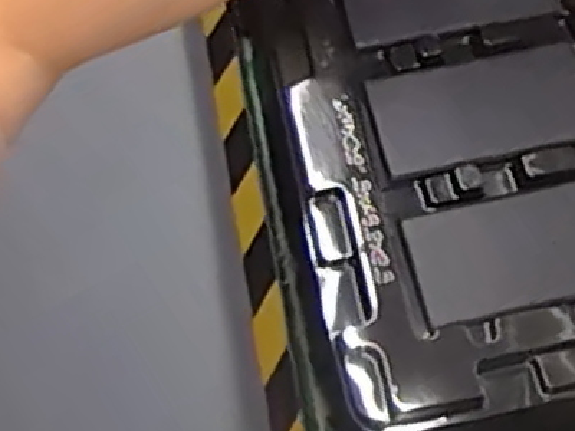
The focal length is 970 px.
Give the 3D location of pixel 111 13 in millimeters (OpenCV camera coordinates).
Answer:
(-66, -76, 363)

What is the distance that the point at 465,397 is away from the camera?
0.319 m

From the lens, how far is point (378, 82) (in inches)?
14.67

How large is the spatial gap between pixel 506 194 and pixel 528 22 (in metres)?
0.077

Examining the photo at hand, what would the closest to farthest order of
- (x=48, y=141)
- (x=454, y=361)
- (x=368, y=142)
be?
1. (x=454, y=361)
2. (x=368, y=142)
3. (x=48, y=141)

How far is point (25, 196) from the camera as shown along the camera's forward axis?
2.665ft

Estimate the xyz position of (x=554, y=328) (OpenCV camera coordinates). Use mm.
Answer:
(89, 38, 321)

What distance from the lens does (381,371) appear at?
1.053 feet

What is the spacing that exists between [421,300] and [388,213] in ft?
0.119

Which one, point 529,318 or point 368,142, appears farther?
point 368,142

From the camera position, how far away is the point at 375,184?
356 millimetres

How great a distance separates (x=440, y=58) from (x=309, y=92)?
5.4 centimetres

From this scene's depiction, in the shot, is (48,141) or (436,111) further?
(48,141)

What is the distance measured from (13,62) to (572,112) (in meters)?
0.212

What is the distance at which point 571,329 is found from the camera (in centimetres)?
32.2

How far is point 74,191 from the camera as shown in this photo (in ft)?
2.707

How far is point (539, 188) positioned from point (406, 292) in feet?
0.210

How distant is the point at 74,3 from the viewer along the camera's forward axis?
0.357m

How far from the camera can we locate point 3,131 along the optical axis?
0.385 m

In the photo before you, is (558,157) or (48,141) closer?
(558,157)

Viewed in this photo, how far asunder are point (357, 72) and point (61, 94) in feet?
1.482

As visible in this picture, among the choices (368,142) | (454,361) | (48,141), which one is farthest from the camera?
(48,141)

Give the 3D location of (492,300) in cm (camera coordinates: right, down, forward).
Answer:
(7.1, 3.0, 33.4)
